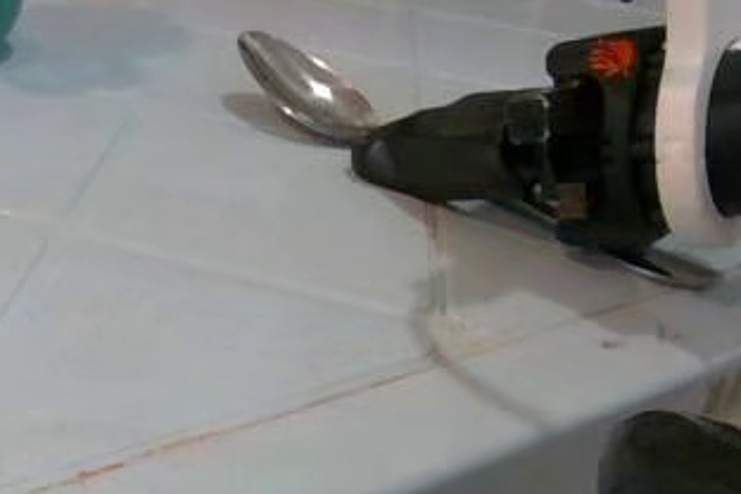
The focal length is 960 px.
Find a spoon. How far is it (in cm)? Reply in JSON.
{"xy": [305, 81], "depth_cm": 36.1}
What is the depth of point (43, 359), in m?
0.230
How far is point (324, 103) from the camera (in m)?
0.357
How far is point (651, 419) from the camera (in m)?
0.097
